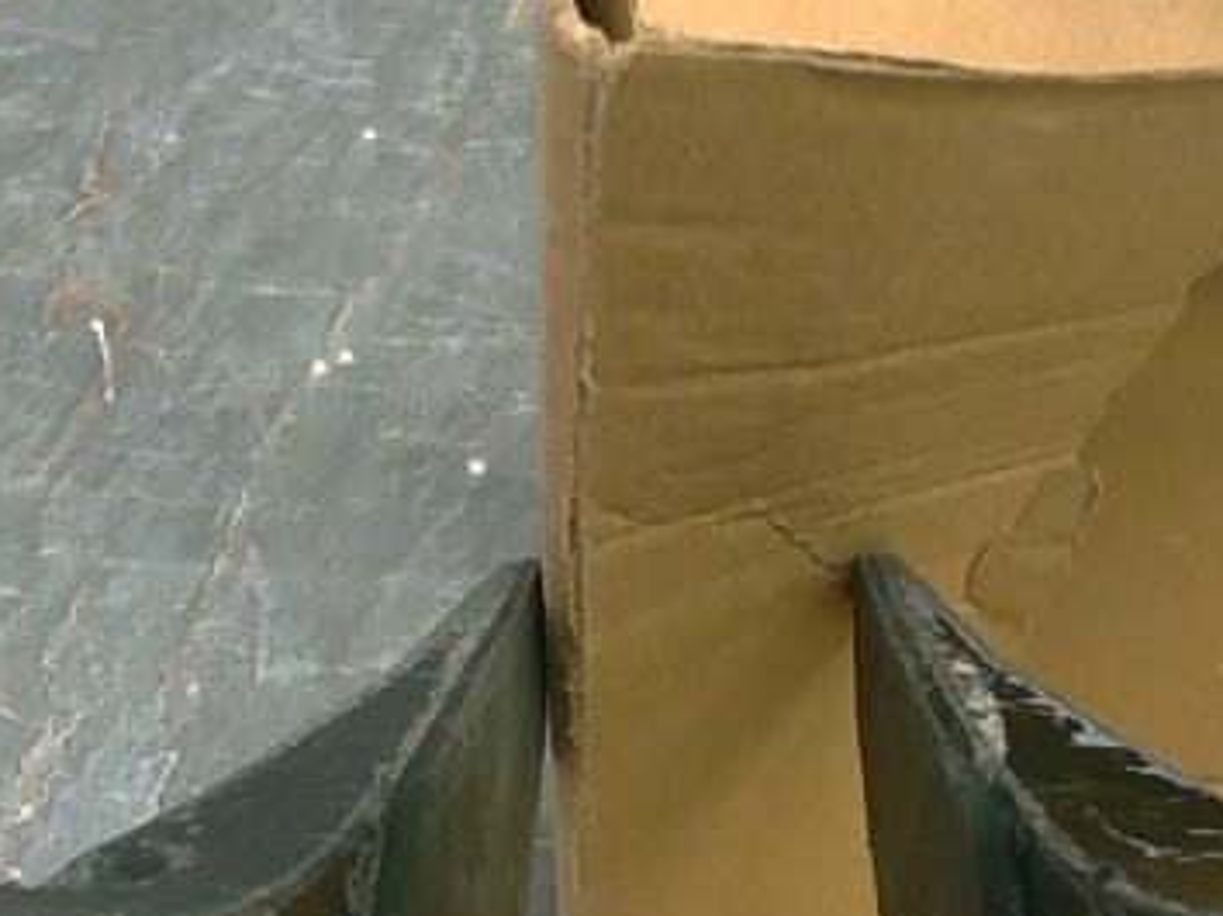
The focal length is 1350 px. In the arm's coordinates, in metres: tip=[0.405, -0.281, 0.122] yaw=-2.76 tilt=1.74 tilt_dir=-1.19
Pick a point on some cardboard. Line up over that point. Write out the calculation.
Cardboard: pixel (858, 278)
Spot straight below the gripper: (683, 586)
Gap right in the picture ≈ 0.015 m
Gap up in the picture ≈ -0.008 m (measured parallel to the ground, though from here the point appears above the landing spot)
Picture right, in the arm's axes = (cos(yaw), sin(yaw)) = (cos(-2.76), sin(-2.76)) = (-0.928, -0.372)
Picture up, in the arm's axes = (-sin(yaw), cos(yaw)) = (0.372, -0.928)
Move = gap right × picture right + gap up × picture up = 0.015 × (-0.928, -0.372) + (-0.008) × (0.372, -0.928) = (-0.017, 0.002) m
New position = tip + move = (0.405, -0.281) + (-0.017, 0.002) = (0.388, -0.279) m
Distance to move = √((-0.017)² + 0.002²) = 0.017 m
Lined up to begin with (within 0.02 m)? 0.017 < 0.02, so yes
